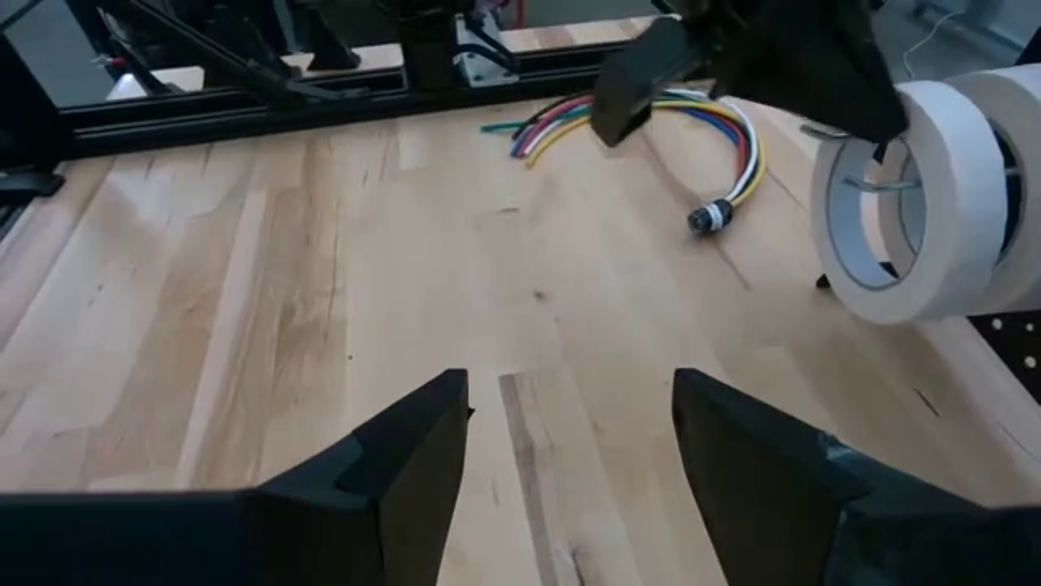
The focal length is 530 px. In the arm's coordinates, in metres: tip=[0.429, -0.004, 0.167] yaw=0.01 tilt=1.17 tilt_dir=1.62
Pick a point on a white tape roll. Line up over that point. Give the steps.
White tape roll: pixel (949, 139)
Spot straight below the gripper: below the picture
Error right in the picture: about 0.153 m
Error up in the picture: about 0.124 m
Picture right, in the arm's axes = (cos(yaw), sin(yaw)) = (cos(0.01), sin(0.01)) = (1.000, 0.010)
Picture up, in the arm's axes = (-sin(yaw), cos(yaw)) = (-0.010, 1.000)
Move = error right * picture right + error up * picture up = 0.153 * (1.000, 0.010) + 0.124 * (-0.010, 1.000) = (0.152, 0.126) m
New position = tip + move = (0.429, -0.004) + (0.152, 0.126) = (0.581, 0.122) m
Length of the move = sqrt(0.152^2 + 0.126^2) = 0.197 m
Lined up before the move (within 0.02 m)? 0.197 >= 0.02, so no
